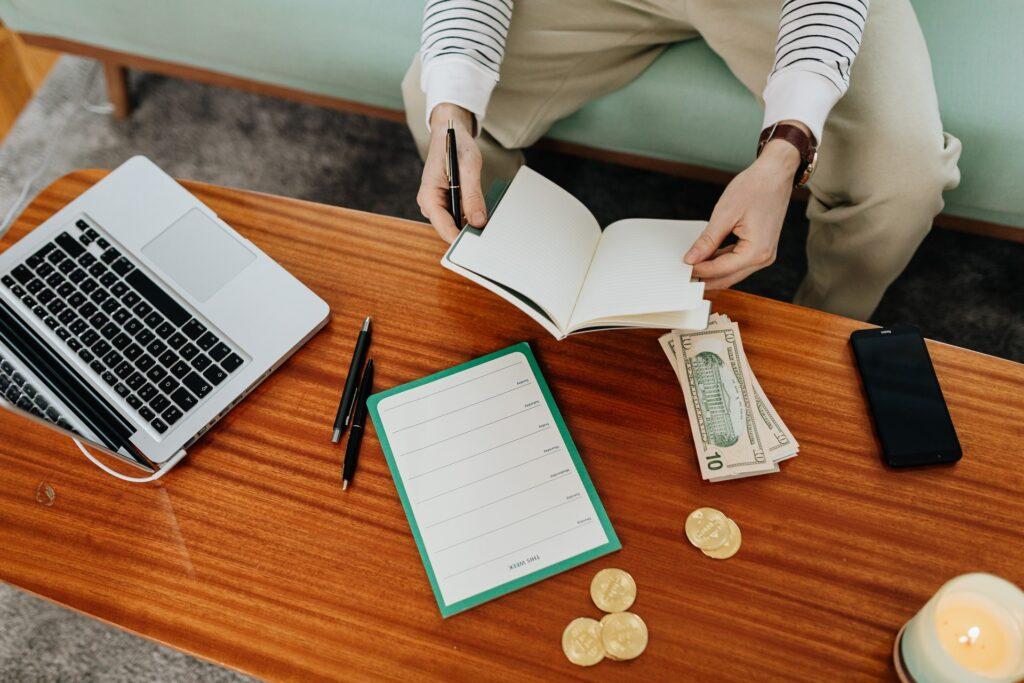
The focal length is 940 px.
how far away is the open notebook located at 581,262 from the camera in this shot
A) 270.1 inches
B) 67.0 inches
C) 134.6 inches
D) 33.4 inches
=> D
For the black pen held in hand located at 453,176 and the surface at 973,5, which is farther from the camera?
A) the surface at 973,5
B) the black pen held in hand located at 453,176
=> A
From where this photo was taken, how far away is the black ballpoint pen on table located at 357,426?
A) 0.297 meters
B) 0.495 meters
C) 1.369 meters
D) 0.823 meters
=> D
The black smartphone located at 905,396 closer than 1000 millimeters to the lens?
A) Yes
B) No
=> A
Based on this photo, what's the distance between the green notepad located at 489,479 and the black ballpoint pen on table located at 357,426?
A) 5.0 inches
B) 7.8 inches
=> A
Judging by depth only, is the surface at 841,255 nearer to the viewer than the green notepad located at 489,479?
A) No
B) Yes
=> A
